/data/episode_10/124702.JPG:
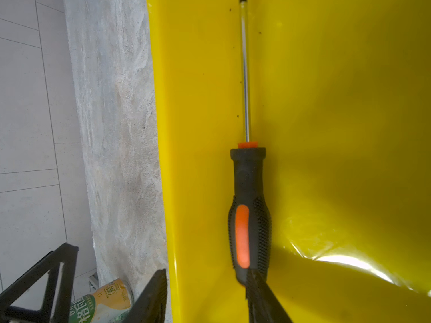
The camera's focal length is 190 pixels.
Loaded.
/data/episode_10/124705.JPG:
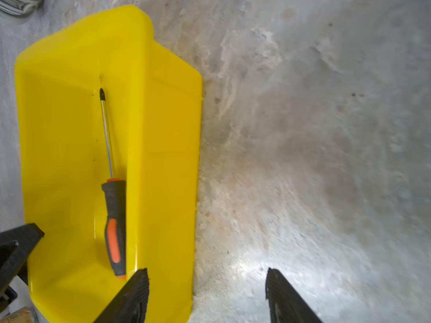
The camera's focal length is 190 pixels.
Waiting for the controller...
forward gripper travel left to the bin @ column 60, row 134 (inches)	6.0
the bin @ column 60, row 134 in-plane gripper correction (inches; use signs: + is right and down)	(-6.5, -0.7)
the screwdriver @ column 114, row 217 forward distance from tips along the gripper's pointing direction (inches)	3.6
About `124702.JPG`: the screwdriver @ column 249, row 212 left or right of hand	right
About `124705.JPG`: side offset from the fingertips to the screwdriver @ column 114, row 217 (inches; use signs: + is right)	-3.7
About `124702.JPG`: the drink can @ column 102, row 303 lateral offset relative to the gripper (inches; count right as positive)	-7.0
